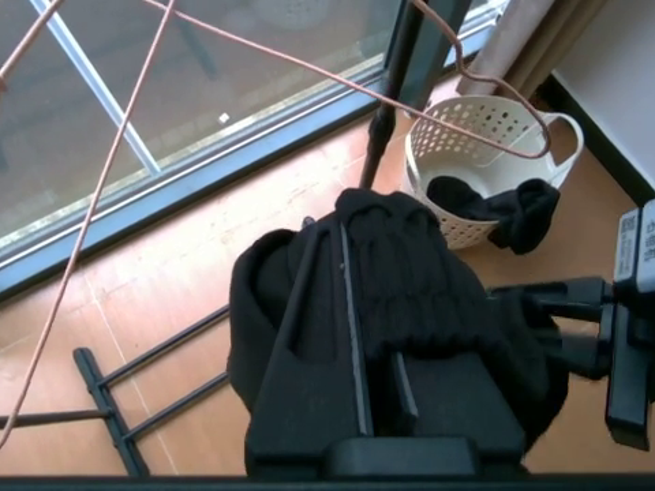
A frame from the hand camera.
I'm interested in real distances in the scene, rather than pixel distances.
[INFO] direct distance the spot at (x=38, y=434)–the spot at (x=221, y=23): 1.144 m
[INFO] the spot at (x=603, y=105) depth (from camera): 1.422 m
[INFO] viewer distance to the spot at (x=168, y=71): 1.040 m
